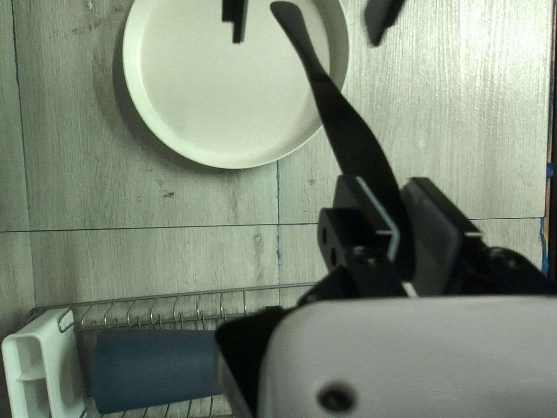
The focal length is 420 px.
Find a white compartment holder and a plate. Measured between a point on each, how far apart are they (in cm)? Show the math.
White compartment holder: pixel (60, 391), depth ≈ 46.3 cm
Plate: pixel (220, 92), depth ≈ 48.2 cm
Offset across the image ≈ 38.1 cm
Depth offset = 48.2 − 46.3 = 1.9 cm
Distance = √(offset across the image² + depth offset²) = √(38.1² + 1.9²) = 38.1 cm
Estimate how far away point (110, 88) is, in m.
0.492
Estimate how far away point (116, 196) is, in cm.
50.6
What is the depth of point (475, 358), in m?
0.069
